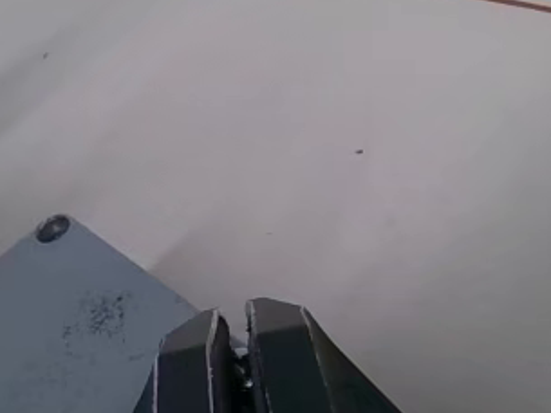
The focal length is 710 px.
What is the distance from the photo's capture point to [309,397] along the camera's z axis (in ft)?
0.230

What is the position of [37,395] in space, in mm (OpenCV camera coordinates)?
(-37, 30, 106)

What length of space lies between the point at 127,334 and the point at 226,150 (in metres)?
0.099

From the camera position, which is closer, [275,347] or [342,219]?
[275,347]

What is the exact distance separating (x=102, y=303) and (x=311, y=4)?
16.8 centimetres

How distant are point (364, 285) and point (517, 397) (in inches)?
1.60

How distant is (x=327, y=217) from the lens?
18.1cm

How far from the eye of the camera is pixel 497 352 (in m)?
0.148

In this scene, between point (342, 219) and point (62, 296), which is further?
point (342, 219)

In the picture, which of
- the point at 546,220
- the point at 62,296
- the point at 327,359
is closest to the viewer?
the point at 327,359

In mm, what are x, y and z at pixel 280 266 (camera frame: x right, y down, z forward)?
(1, 14, 171)

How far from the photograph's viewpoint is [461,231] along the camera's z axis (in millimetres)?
173

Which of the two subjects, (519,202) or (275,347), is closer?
(275,347)

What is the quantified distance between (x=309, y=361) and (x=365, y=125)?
13.7 cm

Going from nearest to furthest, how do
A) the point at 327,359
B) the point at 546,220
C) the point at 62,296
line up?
the point at 327,359, the point at 62,296, the point at 546,220

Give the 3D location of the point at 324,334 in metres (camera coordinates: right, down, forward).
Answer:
(0.006, 0.016, 0.087)

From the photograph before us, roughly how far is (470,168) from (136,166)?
91 millimetres

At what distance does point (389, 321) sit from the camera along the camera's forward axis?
0.513 feet

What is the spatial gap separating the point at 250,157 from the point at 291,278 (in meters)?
0.046

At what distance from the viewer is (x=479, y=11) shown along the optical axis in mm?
240

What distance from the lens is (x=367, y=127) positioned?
20.5 centimetres

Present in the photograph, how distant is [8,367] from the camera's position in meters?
0.113

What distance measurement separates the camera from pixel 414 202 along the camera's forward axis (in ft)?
0.597
